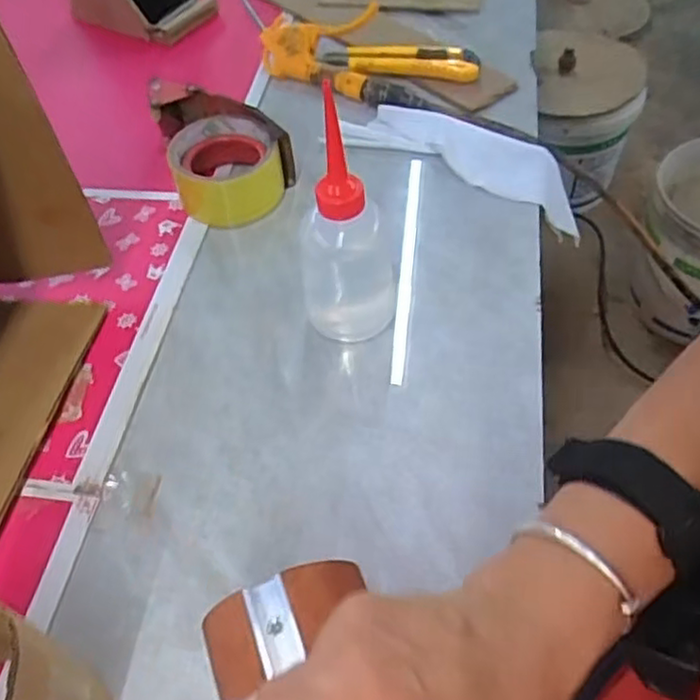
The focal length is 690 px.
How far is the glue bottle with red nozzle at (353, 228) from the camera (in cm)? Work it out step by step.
Opposite edges: (323, 80), (356, 342)
Real size ≈ 17.2 cm
Size in pixels = √((356 − 323)² + (342 − 80)²) = 264 px
Distance from the camera = focal length × real size ÷ size in pixels = 690 × 17.2 ÷ 264 = 45.0 cm
